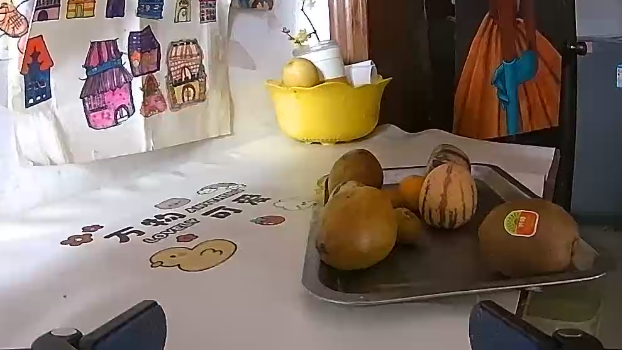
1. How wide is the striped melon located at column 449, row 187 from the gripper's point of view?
Maybe 4.7 cm.
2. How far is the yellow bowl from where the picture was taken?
Roughly 71.5 cm from the viewpoint.
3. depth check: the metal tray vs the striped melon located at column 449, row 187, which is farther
the striped melon
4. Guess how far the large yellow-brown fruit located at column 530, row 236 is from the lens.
The camera is 25.7 cm from the large yellow-brown fruit located at column 530, row 236.
